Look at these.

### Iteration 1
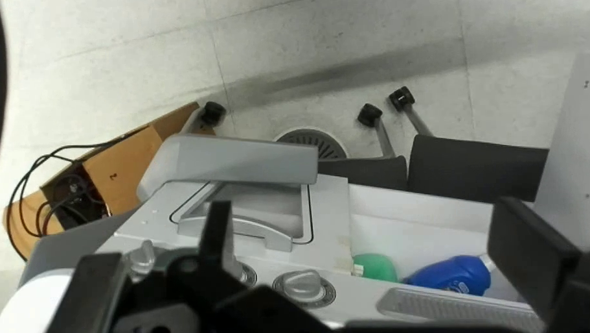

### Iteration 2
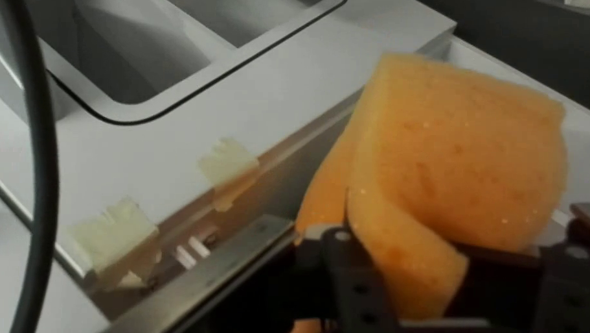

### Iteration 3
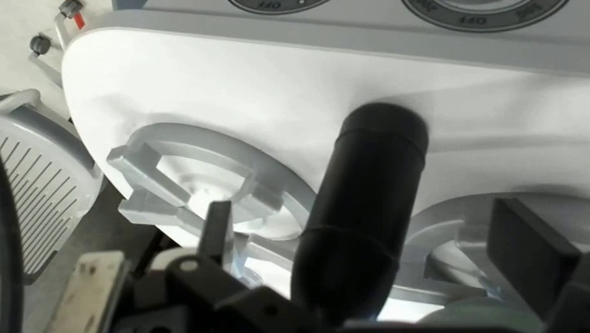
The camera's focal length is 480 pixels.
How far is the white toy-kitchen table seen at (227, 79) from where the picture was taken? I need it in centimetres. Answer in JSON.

{"value_cm": 19}

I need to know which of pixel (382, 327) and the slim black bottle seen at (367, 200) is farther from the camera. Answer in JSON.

{"value": "slim black bottle seen at (367, 200)"}

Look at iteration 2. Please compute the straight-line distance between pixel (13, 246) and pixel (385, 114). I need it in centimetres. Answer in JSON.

{"value_cm": 12}

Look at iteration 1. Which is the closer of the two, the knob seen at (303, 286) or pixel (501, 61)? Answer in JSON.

{"value": "knob seen at (303, 286)"}

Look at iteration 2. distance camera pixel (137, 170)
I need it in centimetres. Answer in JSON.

{"value_cm": 18}

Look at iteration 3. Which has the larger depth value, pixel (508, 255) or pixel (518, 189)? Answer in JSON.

{"value": "pixel (518, 189)"}

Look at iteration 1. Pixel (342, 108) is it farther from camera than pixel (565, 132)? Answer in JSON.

{"value": true}

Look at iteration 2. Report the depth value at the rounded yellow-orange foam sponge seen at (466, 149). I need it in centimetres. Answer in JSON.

{"value_cm": 13}

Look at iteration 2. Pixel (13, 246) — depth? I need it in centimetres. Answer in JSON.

{"value_cm": 14}

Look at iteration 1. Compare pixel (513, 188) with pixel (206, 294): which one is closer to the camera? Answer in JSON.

{"value": "pixel (206, 294)"}

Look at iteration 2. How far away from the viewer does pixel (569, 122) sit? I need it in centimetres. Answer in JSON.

{"value_cm": 32}

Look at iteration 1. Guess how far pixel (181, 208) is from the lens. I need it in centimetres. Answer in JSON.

{"value_cm": 60}

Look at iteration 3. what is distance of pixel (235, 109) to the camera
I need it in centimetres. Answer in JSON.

{"value_cm": 20}

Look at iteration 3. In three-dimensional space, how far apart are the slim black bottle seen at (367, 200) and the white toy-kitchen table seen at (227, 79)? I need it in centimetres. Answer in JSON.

{"value_cm": 8}

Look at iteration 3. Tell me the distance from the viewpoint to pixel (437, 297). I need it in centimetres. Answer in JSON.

{"value_cm": 23}

